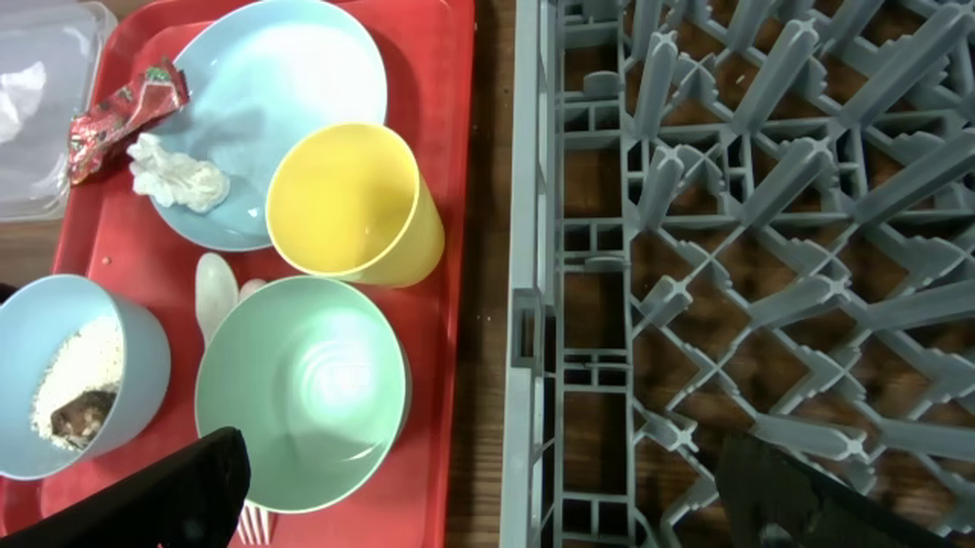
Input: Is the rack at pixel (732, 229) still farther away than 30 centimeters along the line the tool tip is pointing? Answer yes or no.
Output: No.
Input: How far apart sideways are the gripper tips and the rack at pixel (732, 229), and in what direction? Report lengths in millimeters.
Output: 132 millimeters right.
